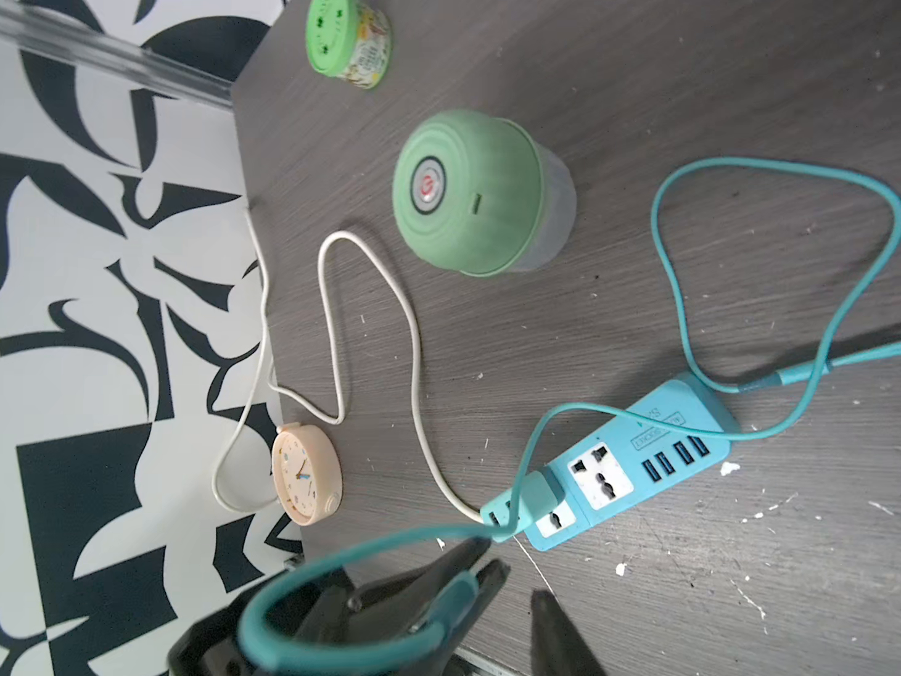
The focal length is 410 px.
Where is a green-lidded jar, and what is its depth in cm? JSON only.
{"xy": [348, 29], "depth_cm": 35.6}
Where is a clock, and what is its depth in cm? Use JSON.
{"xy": [307, 471], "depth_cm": 55.5}
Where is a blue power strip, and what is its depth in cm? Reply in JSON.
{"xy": [632, 458], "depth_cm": 25.8}
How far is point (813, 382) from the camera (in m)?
0.217
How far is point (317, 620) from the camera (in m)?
0.082
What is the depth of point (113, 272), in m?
0.565
